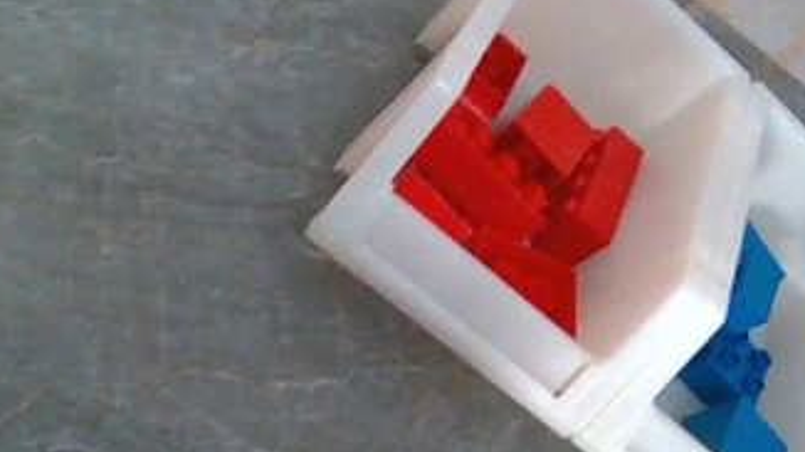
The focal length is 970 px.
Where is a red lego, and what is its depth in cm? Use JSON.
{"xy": [591, 206], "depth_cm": 39.6}
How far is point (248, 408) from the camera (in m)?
0.311
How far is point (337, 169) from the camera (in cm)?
37.0
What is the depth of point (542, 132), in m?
0.395
